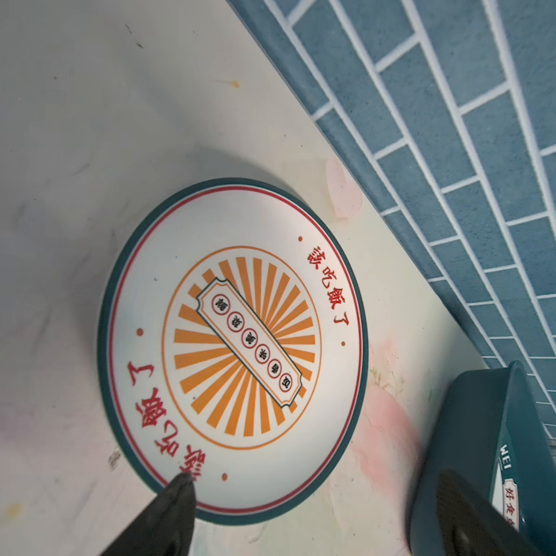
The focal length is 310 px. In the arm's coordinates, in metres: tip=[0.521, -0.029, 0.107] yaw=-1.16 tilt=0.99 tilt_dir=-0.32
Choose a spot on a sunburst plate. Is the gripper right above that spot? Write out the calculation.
Sunburst plate: at (234, 346)
Where the gripper would land: (179, 442)
Offset right in the image ~ 0.028 m
Offset up in the image ~ 0.045 m
Image right, in the arm's axes = (cos(yaw), sin(yaw)) = (cos(-1.16), sin(-1.16)) = (0.399, -0.917)
Image up, in the arm's axes = (-sin(yaw), cos(yaw)) = (0.917, 0.399)
Move = offset right * image right + offset up * image up = 0.028 * (0.399, -0.917) + 0.045 * (0.917, 0.399) = (0.052, -0.008) m
New position = tip + move = (0.521, -0.029) + (0.052, -0.008) = (0.573, -0.037) m
Distance to move = sqrt(0.052**2 + (-0.008)**2) = 0.053 m
Lined up (within 0.02 m)? 0.053 >= 0.02, so no
